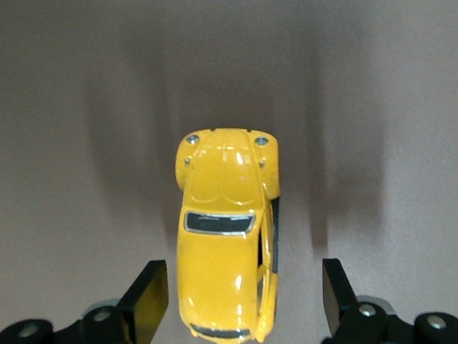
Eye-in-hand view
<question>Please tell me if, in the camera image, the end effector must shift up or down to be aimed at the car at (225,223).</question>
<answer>up</answer>
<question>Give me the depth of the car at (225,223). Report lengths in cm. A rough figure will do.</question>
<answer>13</answer>
